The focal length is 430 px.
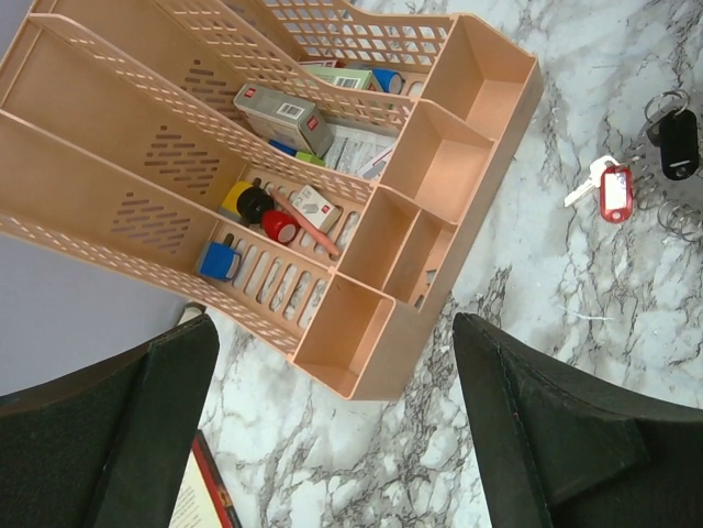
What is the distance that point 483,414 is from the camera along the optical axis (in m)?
0.12

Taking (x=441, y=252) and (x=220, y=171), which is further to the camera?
(x=220, y=171)

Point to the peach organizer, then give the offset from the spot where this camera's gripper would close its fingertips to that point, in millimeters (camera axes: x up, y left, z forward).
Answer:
(461,99), offset (181, -109, 261)

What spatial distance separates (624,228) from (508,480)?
12.04 inches

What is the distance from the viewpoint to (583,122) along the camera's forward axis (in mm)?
373

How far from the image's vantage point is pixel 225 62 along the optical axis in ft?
1.57

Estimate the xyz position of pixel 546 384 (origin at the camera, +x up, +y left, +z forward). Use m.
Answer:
(-0.022, -0.037, 0.084)

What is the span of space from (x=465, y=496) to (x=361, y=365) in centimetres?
13.8

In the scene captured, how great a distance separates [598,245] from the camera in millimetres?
342

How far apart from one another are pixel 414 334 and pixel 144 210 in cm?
32.5

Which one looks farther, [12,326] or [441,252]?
[12,326]

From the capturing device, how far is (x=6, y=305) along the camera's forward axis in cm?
40.8

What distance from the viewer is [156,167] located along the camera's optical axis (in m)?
0.47

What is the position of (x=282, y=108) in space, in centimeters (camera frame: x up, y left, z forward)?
(17.4, 7.8, 46.3)

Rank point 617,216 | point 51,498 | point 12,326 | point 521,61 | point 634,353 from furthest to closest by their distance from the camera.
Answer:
point 12,326, point 521,61, point 617,216, point 634,353, point 51,498

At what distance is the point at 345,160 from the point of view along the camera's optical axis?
1.558 ft

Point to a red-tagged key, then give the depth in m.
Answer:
(613, 191), 0.342 m

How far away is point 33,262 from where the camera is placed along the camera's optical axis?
0.41 m

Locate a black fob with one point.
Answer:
(678, 143)

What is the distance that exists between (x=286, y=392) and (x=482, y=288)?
0.23 metres
